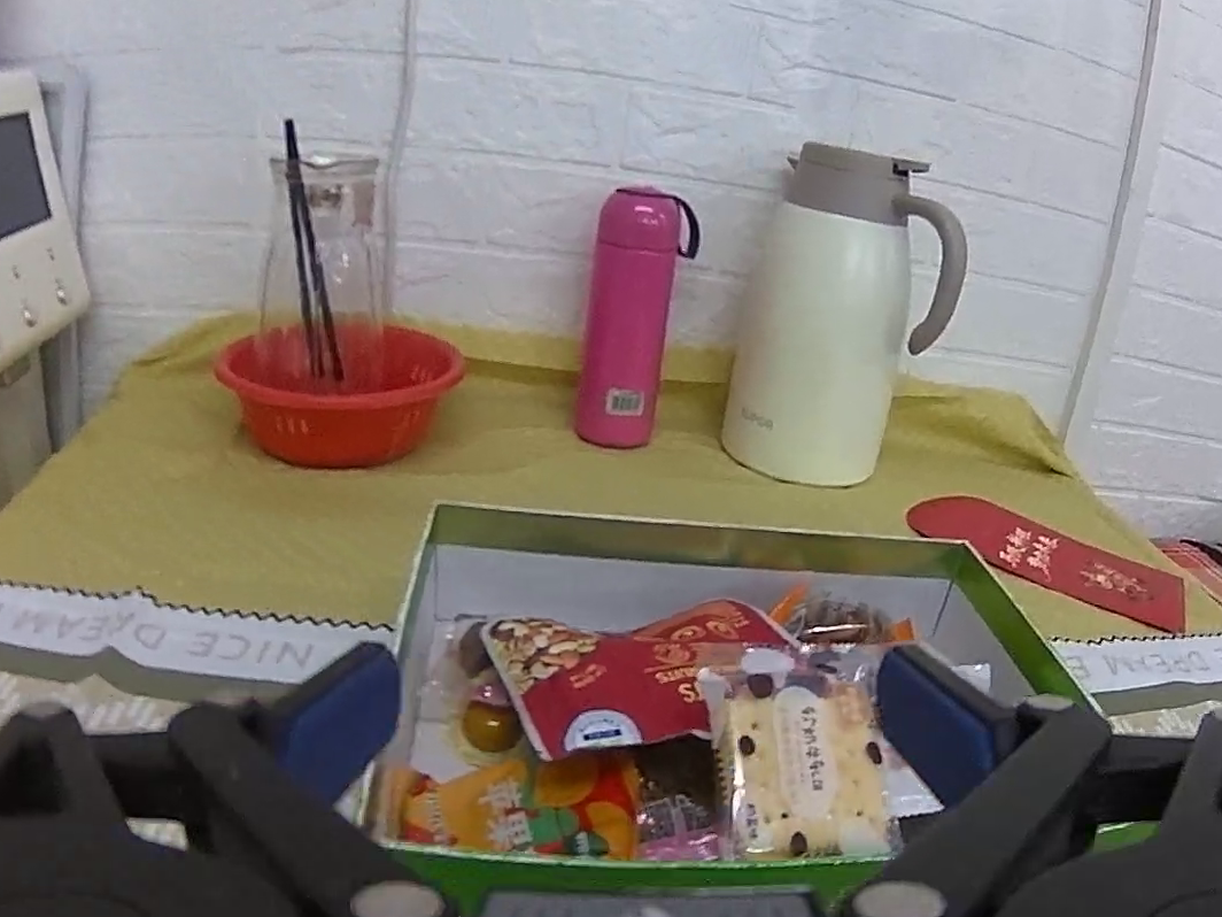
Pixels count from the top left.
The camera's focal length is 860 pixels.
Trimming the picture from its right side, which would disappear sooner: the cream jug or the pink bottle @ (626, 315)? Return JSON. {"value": "the cream jug"}
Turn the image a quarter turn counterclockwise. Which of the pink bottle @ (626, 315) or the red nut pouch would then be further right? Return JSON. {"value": "the red nut pouch"}
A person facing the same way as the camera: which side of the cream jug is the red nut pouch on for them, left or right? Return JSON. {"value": "left"}
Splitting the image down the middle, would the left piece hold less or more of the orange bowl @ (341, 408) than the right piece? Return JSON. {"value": "more"}
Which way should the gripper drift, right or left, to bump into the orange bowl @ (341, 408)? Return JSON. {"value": "left"}
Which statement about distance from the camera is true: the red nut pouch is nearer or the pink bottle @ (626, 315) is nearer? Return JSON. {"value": "the red nut pouch is nearer"}
